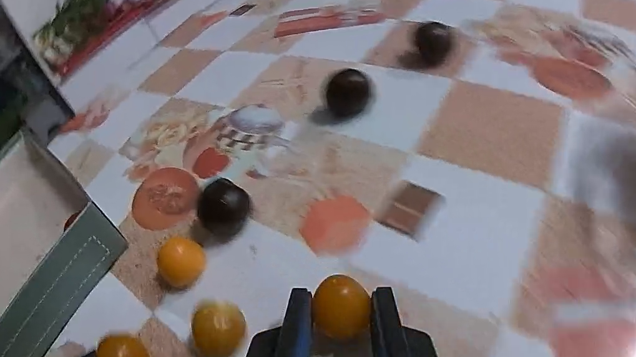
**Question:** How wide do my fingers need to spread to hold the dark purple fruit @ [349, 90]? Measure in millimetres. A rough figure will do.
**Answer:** 24 mm.

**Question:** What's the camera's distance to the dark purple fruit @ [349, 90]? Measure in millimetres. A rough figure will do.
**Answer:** 190 mm.

